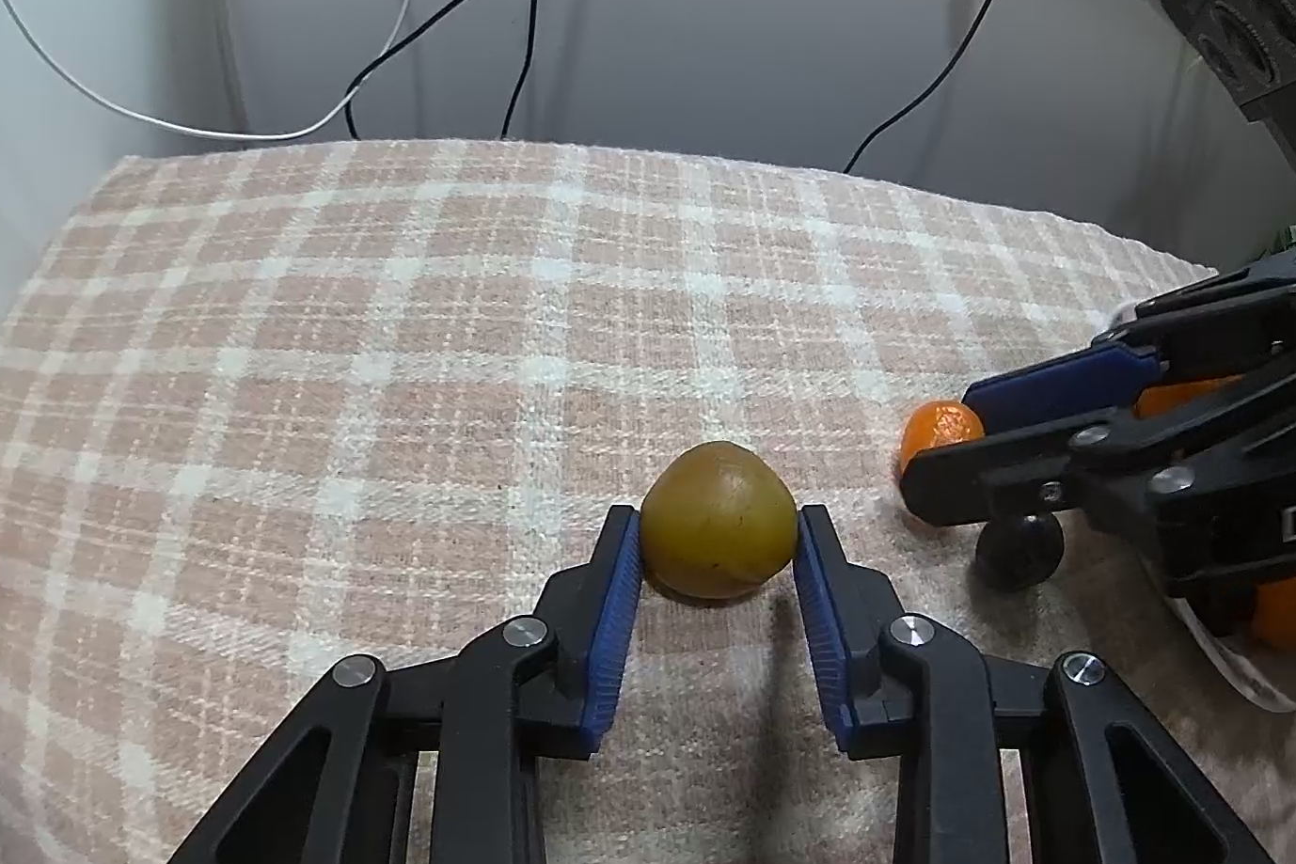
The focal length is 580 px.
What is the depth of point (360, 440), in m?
0.123
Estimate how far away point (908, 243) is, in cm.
23.0
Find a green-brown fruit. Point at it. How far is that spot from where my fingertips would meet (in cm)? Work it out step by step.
Where the fingertips would meet: pixel (718, 524), depth ~ 13.1 cm
Green-brown fruit: pixel (717, 514), depth ~ 10.6 cm
Forward = object depth - fingertip depth = 10.6 - 13.1 = -2.5 cm
Right of the fingertips ~ 0.0 cm
Down from the fingertips ~ -0.8 cm
Straight-line distance = sqrt(forward**2 + right**2 + down**2) = sqrt((-2.5)**2 + 0.0**2 + (-0.8)**2) = 2.6 cm
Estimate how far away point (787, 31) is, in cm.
33.4
